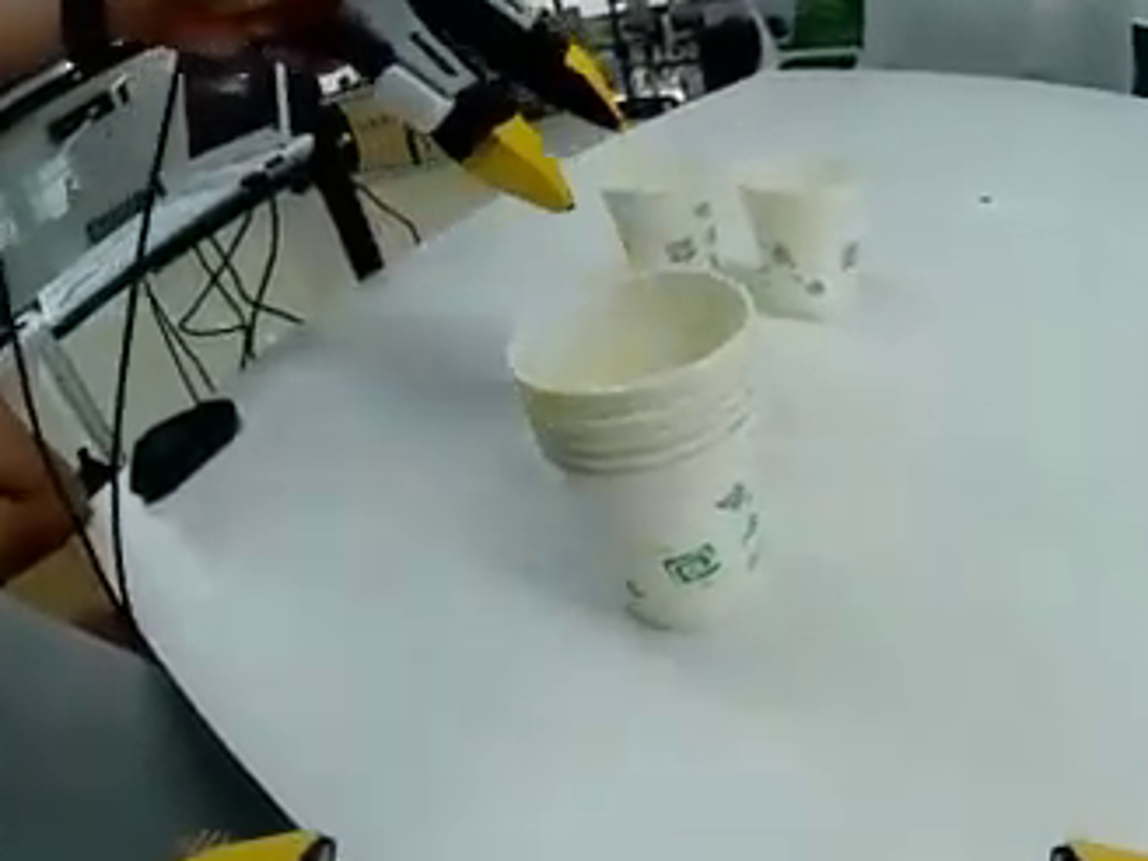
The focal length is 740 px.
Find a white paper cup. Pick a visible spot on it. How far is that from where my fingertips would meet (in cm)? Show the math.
Where the fingertips would meet: at (748, 791), depth ≈ 12.8 cm
White paper cup: at (663, 218), depth ≈ 41.3 cm
Ahead = object depth - fingertip depth = 41.3 - 12.8 = 28.5 cm
Right of the fingertips ≈ -2.5 cm
Down from the fingertips ≈ -21.6 cm
Total distance = √(ahead² + right² + down²) = √(28.5² + (-2.5)² + (-21.6)²) = 35.8 cm
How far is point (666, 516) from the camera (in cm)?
22.5
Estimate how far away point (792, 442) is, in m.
0.341
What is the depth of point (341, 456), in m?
0.410
